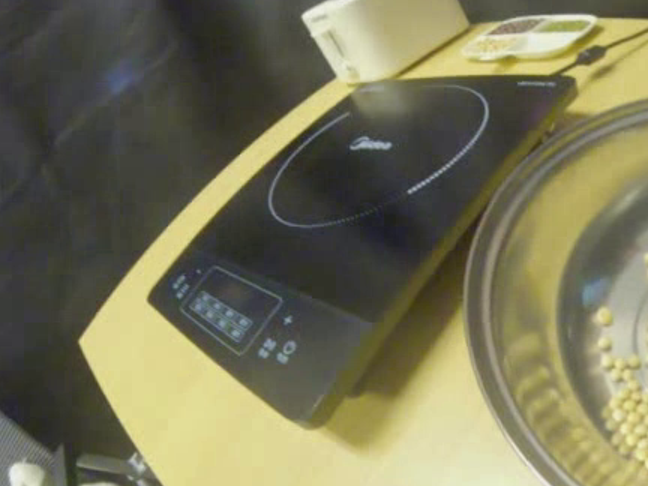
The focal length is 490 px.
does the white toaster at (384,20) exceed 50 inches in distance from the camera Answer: No
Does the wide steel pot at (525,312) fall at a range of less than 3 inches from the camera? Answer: No
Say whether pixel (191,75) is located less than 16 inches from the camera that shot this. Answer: No
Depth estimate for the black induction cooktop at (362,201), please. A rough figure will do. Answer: About 12 inches
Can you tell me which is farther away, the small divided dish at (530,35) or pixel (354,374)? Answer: The small divided dish at (530,35)
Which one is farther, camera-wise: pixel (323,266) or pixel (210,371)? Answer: Pixel (210,371)
